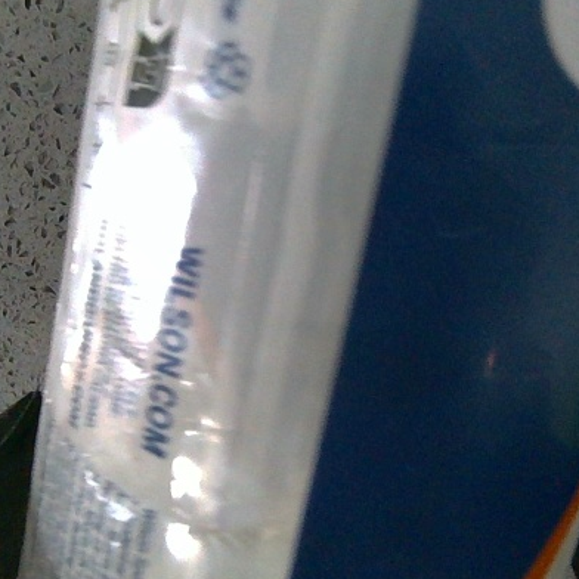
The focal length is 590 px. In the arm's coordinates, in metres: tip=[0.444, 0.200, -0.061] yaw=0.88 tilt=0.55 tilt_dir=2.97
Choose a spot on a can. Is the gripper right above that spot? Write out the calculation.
Can: at (330, 92)
Where the gripper would land: (280, 412)
Gap right in the picture ≈ 0.014 m
Gap up in the picture ≈ 0.041 m
Picture right, in the arm's axes = (cos(yaw), sin(yaw)) = (cos(0.88), sin(0.88)) = (0.637, 0.771)
Picture up, in the arm's axes = (-sin(yaw), cos(yaw)) = (-0.771, 0.637)
Move = gap right × picture right + gap up × picture up = 0.014 × (0.637, 0.771) + 0.041 × (-0.771, 0.637) = (-0.023, 0.037) m
New position = tip + move = (0.444, 0.200) + (-0.023, 0.037) = (0.421, 0.237) m
Length of the move = √((-0.023)² + 0.037²) = 0.044 m
Lined up (within 0.02 m)? 0.044 ≥ 0.02, so no
